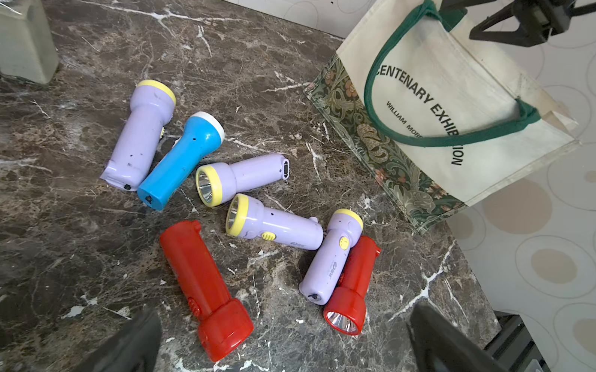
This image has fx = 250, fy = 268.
Q1. Compare the point at (209,196) with the point at (135,7): which one is closer to the camera? Answer in a sentence.
A1. The point at (209,196) is closest.

Q2. Compare the point at (253,209) with the point at (259,17): which one is closer to the camera? Answer in a sentence.
A2. The point at (253,209) is closest.

Q3. Compare the point at (111,90) with the point at (83,339): which one is closer to the camera? Answer in a sentence.
A3. The point at (83,339) is closest.

Q4. Please determine how far apart the point at (111,90) and the point at (302,344) are. Answer in centimeters. Round it. Tell me briefly.
A4. About 37 cm apart.

